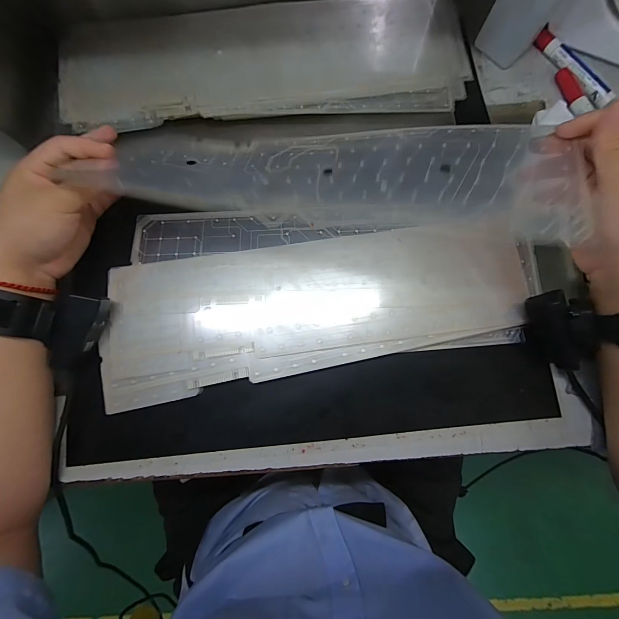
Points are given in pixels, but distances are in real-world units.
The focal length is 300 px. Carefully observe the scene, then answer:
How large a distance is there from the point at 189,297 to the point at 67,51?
0.316 meters

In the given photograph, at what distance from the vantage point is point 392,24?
346 millimetres

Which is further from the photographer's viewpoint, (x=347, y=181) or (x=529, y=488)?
(x=529, y=488)

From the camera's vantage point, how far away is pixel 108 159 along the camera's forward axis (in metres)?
0.264

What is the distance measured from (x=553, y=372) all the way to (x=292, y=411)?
26.2 centimetres

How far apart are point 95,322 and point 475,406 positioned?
373mm

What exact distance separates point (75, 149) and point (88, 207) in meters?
0.061

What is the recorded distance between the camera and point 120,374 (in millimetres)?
292

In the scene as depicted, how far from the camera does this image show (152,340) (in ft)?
0.981

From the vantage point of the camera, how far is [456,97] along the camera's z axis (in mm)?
341

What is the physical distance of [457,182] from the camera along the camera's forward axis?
233 mm

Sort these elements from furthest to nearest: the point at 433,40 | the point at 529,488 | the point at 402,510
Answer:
the point at 529,488
the point at 402,510
the point at 433,40

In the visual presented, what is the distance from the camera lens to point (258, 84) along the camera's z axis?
1.101 feet

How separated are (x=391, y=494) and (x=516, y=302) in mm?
336

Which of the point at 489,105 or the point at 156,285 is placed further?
the point at 489,105

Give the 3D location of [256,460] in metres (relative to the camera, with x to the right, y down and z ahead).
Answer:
(-0.051, 0.143, 0.288)

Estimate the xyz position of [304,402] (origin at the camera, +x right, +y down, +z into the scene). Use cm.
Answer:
(-0.5, 9.1, 29.6)

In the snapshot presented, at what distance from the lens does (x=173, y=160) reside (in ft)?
0.892

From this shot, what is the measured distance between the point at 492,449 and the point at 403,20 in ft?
1.550

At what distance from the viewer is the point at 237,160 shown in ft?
0.920

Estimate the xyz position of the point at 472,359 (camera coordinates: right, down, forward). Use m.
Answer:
(0.165, 0.050, 0.307)

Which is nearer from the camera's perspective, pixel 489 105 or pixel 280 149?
pixel 280 149

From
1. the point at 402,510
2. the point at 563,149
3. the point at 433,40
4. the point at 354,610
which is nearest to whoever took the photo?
the point at 563,149
